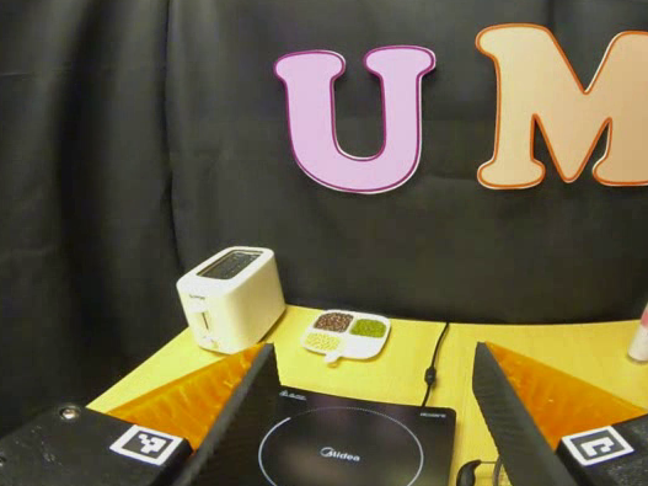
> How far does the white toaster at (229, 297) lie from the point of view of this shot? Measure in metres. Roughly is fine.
Roughly 0.56 metres.
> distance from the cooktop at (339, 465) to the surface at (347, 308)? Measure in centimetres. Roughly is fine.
Roughly 41 centimetres.
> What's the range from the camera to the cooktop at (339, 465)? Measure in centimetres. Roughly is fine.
Roughly 36 centimetres.
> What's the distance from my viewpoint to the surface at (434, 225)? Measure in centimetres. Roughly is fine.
Roughly 62 centimetres.
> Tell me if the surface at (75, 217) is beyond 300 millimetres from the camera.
Yes.
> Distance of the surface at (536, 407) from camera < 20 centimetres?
Yes.
